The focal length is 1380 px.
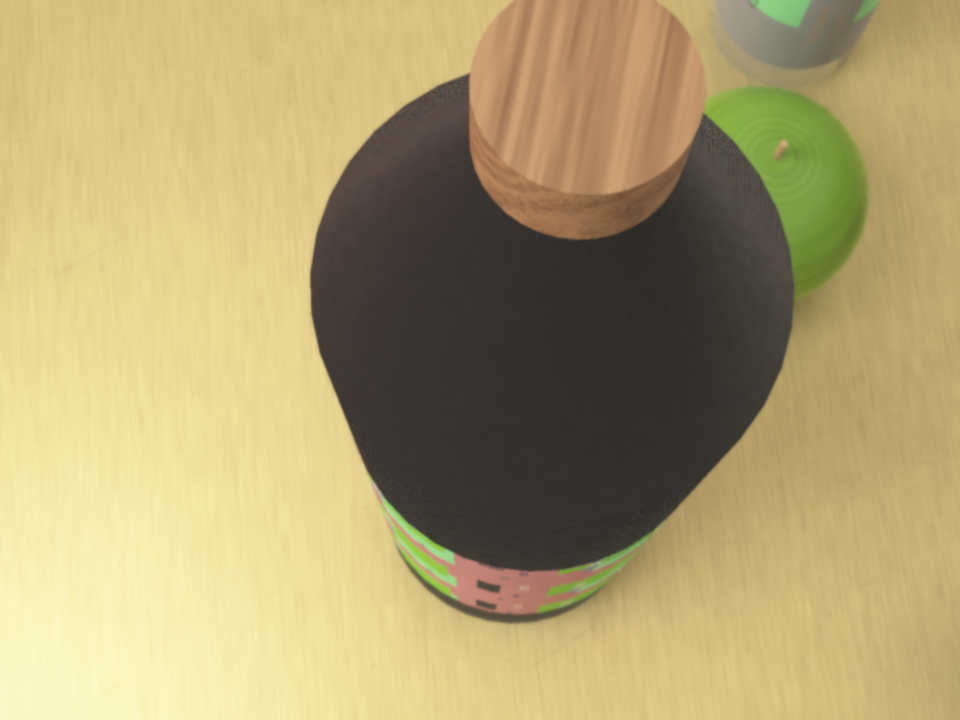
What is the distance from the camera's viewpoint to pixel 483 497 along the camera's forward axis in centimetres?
23.7

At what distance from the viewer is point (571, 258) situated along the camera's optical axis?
19.2 centimetres

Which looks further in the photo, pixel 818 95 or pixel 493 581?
pixel 818 95

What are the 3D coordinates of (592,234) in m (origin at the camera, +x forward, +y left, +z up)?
(0.185, -0.015, 0.017)

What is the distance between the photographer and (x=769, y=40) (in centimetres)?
48.7

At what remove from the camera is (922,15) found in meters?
0.524

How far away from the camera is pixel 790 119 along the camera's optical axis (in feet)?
1.443

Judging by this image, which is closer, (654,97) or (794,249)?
(654,97)

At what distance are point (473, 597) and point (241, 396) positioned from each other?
0.430 ft

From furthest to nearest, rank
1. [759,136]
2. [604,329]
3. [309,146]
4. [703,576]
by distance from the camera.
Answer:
[309,146], [703,576], [759,136], [604,329]

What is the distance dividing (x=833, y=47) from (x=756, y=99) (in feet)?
0.203

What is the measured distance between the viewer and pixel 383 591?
46.7cm

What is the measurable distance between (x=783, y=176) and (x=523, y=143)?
0.277 meters

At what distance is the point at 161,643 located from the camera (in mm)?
462

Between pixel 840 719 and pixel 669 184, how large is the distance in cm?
32.4

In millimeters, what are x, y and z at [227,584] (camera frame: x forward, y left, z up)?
(467, 85, -76)

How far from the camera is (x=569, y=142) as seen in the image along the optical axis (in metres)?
0.173

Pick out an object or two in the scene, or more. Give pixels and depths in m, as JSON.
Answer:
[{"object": "bottle", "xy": [549, 304], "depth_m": 0.201}]
